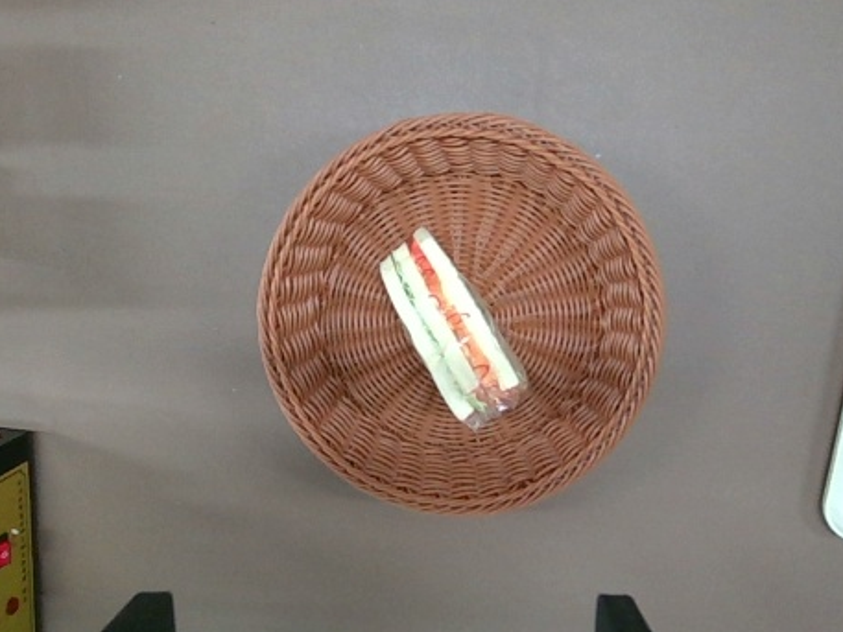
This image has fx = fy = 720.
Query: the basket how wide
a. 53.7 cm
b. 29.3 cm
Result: b
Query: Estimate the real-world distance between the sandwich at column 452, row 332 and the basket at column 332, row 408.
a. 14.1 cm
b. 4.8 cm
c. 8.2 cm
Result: a
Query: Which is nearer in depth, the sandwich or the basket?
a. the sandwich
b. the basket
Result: a
